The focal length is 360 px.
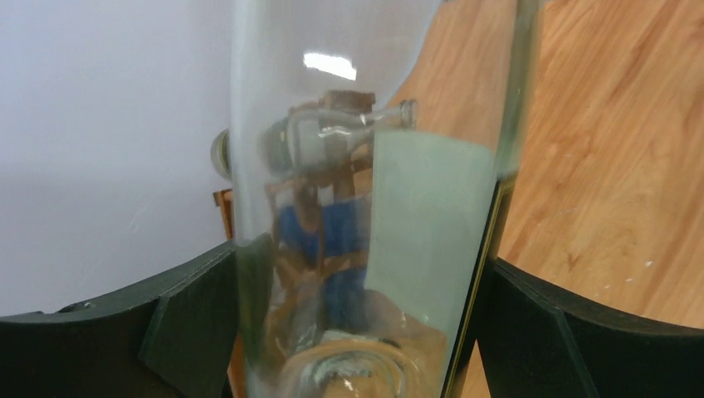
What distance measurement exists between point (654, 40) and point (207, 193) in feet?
2.498

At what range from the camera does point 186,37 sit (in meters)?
0.571

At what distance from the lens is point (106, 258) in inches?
22.89

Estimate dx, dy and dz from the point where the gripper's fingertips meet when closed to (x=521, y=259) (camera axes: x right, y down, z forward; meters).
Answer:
(0.207, 0.054, 0.300)

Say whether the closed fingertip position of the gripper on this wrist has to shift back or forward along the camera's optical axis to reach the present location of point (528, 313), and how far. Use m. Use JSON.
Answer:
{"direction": "back", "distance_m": 0.061}

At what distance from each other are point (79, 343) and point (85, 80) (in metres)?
0.600

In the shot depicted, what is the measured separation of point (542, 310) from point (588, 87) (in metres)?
0.587

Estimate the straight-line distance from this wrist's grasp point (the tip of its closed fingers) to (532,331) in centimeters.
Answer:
7.7

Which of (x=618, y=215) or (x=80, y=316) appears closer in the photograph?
(x=80, y=316)

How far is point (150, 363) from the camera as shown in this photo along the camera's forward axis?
0.078 meters

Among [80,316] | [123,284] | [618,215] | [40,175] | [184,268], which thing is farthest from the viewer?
[123,284]

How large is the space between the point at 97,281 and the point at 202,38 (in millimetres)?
435

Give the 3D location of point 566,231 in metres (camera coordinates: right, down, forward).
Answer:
(0.256, 0.036, 0.438)

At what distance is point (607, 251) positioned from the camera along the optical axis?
40.1 cm

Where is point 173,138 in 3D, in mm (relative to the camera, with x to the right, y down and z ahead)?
(-310, -108, 597)

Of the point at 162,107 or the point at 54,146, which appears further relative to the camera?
the point at 162,107

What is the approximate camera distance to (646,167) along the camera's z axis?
0.429 m

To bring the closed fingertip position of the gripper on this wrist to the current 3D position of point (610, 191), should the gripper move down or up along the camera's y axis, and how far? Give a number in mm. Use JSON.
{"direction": "up", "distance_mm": 33}

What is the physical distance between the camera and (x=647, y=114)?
1.527 ft

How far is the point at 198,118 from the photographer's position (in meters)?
0.614

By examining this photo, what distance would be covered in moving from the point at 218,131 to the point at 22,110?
260mm

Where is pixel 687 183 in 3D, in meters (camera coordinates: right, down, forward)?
(0.368, -0.021, 0.395)

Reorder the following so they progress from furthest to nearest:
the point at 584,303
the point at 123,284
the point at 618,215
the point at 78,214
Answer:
1. the point at 123,284
2. the point at 78,214
3. the point at 618,215
4. the point at 584,303

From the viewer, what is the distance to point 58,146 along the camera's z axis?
50.7 centimetres

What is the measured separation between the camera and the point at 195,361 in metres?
0.100

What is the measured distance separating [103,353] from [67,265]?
2.090 ft
